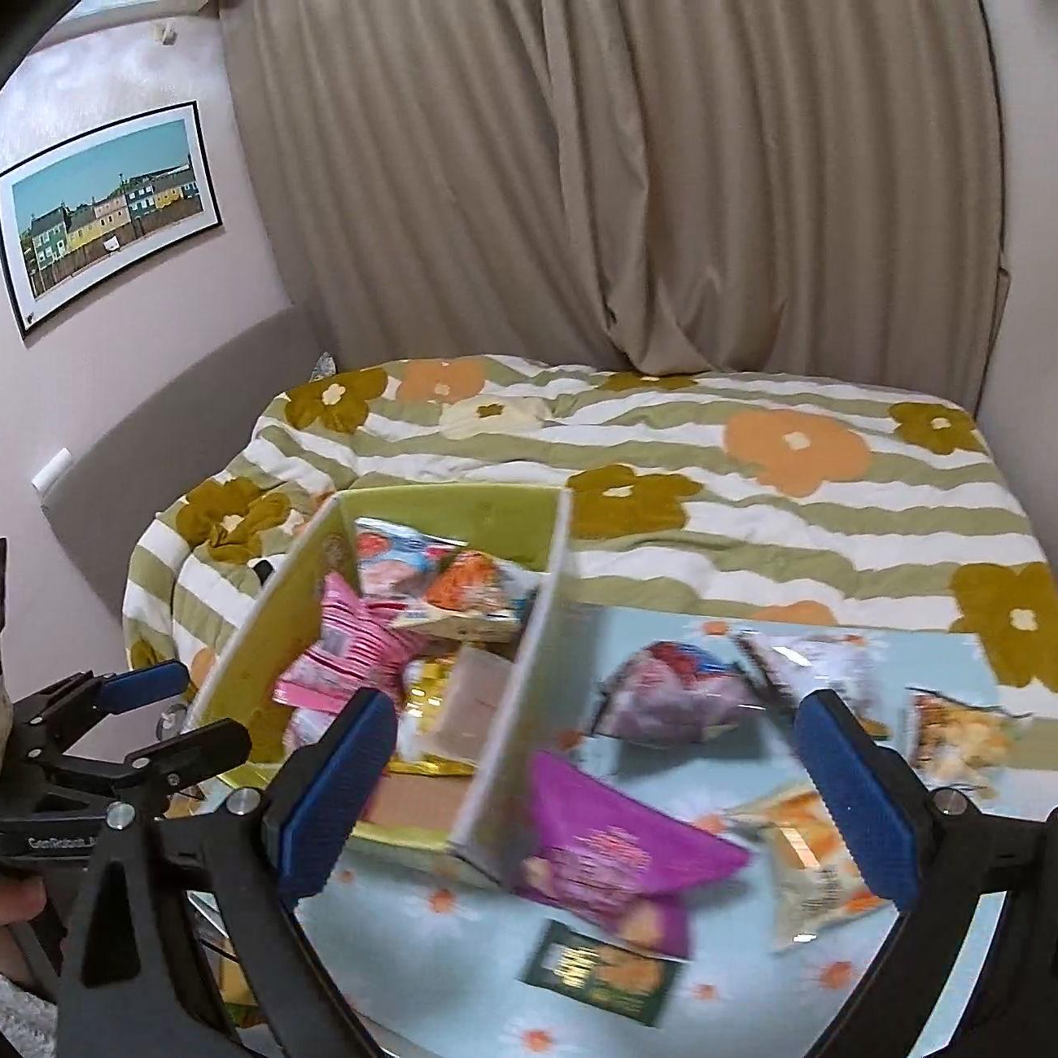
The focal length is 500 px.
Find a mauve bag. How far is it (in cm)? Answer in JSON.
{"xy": [672, 684], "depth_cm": 32.4}
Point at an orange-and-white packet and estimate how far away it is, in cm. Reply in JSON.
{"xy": [811, 863], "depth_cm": 23.5}
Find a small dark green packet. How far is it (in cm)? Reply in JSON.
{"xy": [600, 974], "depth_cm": 24.0}
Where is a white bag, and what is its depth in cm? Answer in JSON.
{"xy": [817, 659], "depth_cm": 31.0}
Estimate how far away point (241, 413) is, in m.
1.14
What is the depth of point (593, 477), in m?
0.94
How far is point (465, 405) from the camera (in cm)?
117.2
